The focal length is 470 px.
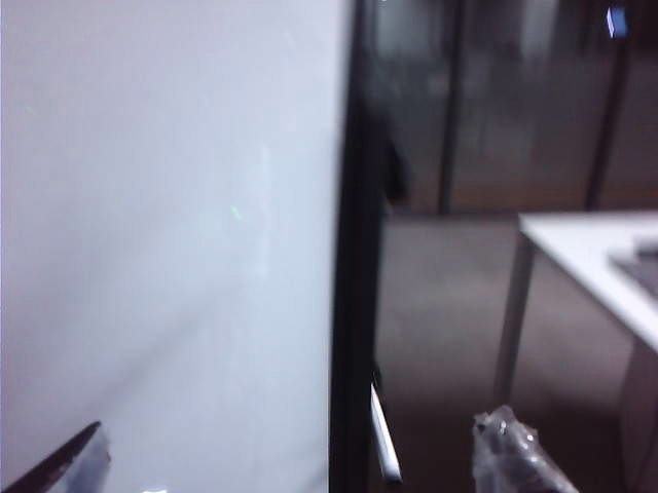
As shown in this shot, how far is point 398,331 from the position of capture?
2.13 meters

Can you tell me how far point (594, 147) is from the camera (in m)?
3.15

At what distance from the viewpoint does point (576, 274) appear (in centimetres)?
101.8

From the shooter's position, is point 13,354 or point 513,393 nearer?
point 13,354

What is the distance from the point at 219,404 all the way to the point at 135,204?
7.62 inches

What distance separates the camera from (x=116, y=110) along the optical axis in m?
0.33

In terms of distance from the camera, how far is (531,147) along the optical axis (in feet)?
10.21

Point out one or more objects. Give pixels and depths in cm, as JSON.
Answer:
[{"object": "white table", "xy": [595, 258], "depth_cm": 108.9}, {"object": "slim stick", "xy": [385, 441], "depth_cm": 45.3}, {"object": "whiteboard", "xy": [163, 204], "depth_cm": 35.2}]

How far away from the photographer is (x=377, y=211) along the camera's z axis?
37.4cm

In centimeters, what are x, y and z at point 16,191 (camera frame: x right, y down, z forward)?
(-22.6, -3.8, 33.3)

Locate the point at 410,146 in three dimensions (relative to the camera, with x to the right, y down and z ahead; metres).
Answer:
(0.493, -0.643, 3.042)

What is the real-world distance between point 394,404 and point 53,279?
4.994ft

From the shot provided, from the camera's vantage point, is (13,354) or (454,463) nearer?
(13,354)

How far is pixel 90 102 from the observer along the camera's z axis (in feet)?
1.06

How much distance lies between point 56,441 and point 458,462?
1.34m

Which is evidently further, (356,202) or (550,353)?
(550,353)

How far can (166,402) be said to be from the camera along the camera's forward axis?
1.354ft

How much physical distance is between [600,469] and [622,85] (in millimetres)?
2542
